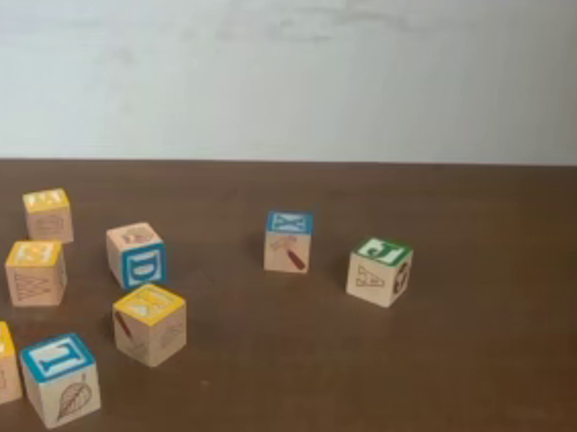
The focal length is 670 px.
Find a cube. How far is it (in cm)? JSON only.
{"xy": [148, 314], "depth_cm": 36.4}
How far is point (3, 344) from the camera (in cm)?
34.1
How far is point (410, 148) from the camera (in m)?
0.614
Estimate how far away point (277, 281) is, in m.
0.449
